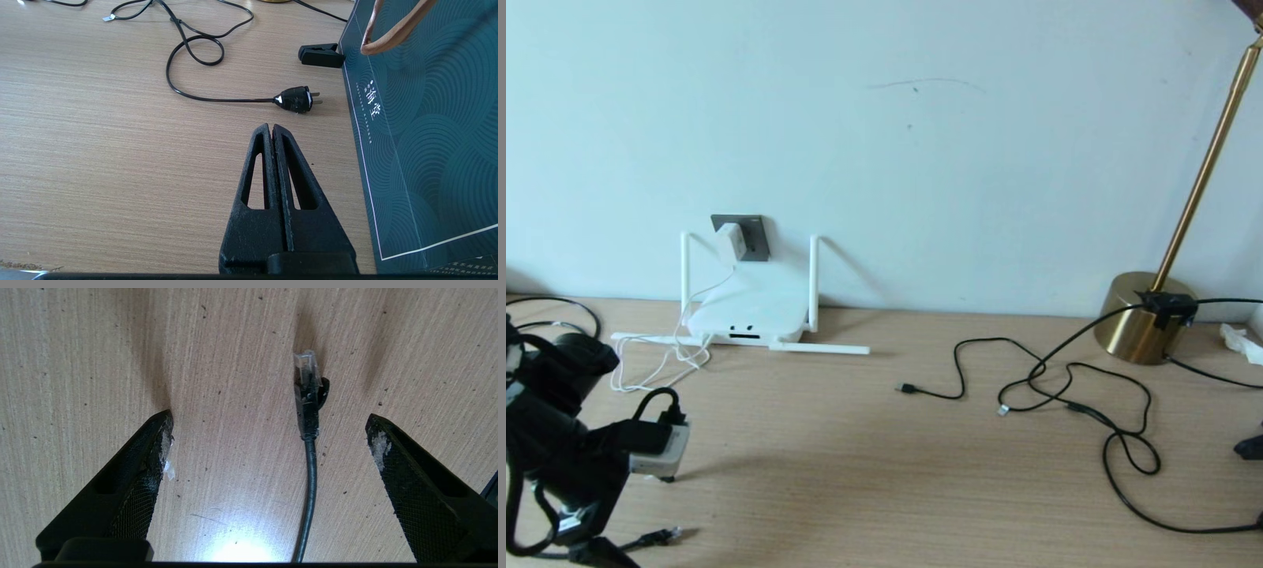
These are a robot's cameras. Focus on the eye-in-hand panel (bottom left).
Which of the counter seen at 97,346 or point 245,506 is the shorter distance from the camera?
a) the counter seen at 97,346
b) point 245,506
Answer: a)
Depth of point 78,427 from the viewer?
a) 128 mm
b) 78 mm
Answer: a)
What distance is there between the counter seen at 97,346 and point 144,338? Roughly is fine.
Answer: 22 mm.
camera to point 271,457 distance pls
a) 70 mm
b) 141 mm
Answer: b)
